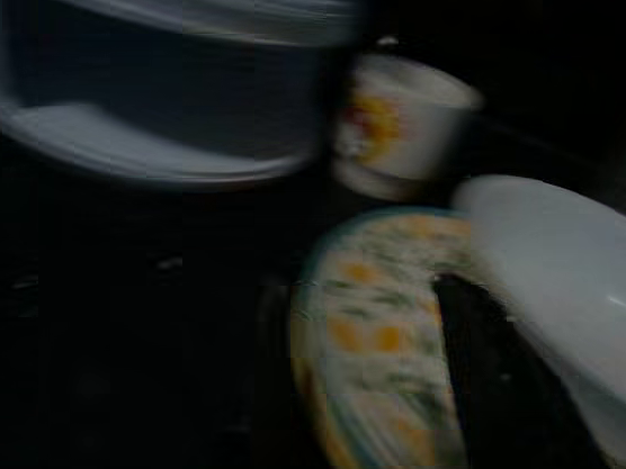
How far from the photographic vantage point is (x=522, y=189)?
0.211 m

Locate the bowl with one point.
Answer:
(587, 277)

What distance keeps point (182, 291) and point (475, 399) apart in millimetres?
171

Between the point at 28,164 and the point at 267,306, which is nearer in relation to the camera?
the point at 267,306

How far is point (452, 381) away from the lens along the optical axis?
0.280ft

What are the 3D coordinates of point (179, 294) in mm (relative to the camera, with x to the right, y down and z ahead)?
(-63, 28, 220)

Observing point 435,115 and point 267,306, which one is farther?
point 435,115

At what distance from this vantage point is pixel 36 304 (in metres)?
0.194

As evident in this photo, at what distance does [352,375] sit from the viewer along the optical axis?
0.485 feet

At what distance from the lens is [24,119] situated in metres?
0.267

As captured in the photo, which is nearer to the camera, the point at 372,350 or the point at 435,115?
the point at 372,350

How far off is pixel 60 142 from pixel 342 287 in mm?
193

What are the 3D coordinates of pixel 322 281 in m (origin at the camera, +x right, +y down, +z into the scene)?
(0.004, 0.019, 0.185)

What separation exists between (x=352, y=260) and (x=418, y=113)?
5.12 inches

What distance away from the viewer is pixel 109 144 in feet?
0.920

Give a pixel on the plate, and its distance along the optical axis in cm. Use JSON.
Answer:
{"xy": [372, 355], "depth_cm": 15.8}

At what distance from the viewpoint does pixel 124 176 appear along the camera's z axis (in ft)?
0.908

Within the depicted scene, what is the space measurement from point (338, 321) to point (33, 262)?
144 mm

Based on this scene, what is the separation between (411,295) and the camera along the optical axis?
19.0 cm
